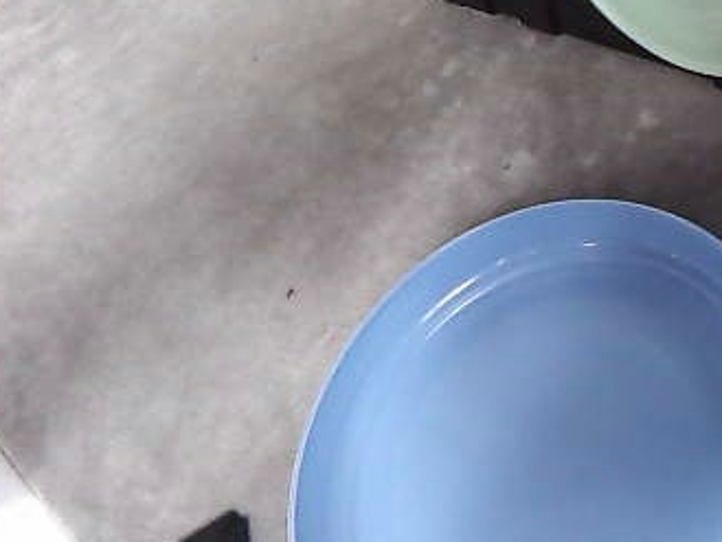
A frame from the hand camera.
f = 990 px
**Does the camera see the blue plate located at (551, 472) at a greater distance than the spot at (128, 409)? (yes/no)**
No.

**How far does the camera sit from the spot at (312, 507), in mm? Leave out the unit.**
382

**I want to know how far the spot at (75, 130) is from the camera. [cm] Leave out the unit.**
68.3

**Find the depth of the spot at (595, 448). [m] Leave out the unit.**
0.342

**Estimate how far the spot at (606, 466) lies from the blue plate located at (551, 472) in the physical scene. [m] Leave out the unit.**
0.021

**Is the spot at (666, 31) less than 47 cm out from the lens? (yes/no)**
Yes.

